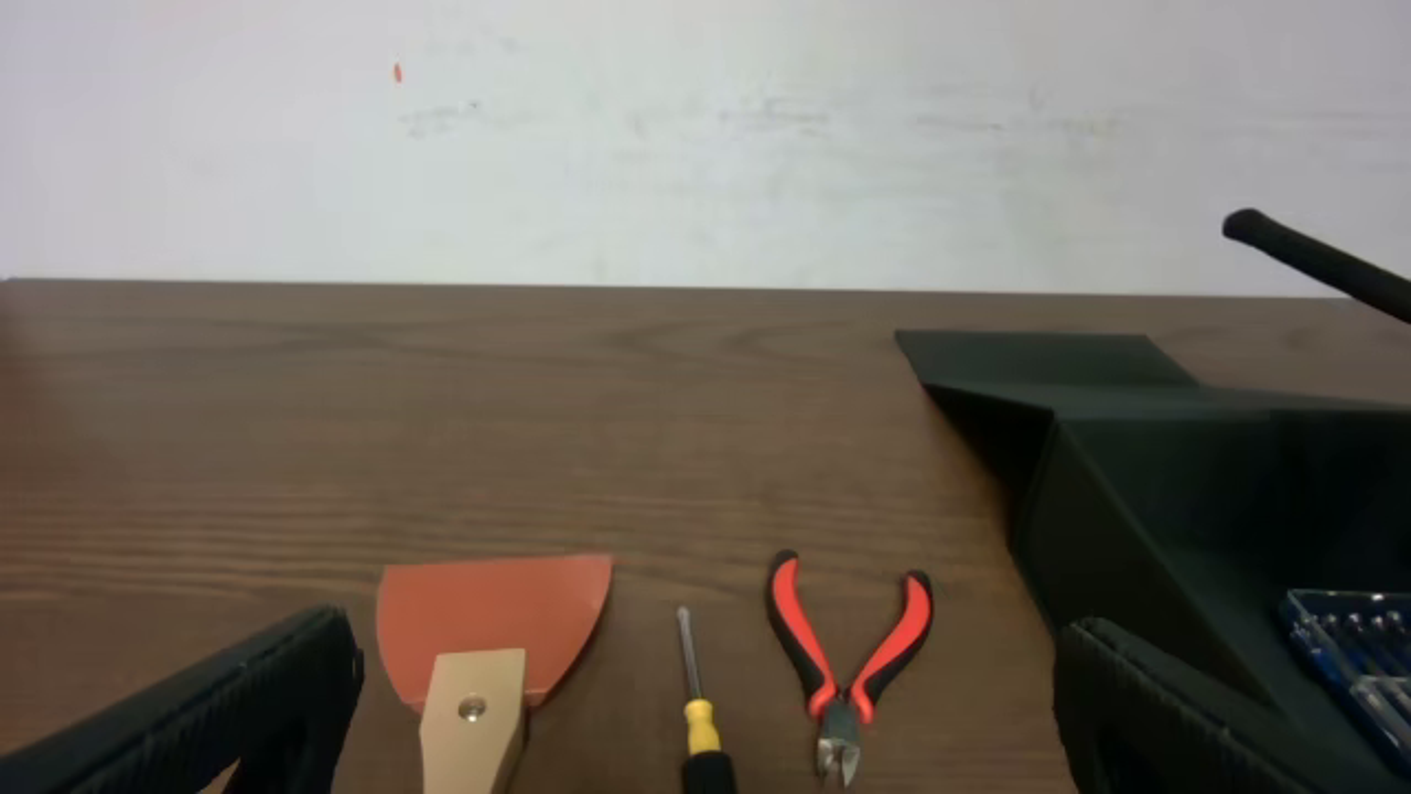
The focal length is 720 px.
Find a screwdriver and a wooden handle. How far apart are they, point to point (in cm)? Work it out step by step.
Screwdriver: pixel (702, 735), depth ≈ 25.5 cm
Wooden handle: pixel (472, 713), depth ≈ 25.7 cm
Offset across the image ≈ 8.3 cm
Depth offset = 25.7 − 25.5 = 0.2 cm
Total distance = √(offset across the image² + depth offset²) = √(8.3² + 0.2²) = 8.3 cm
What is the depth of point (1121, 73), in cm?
58.8
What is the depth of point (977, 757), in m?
0.261
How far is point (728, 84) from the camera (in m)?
0.589
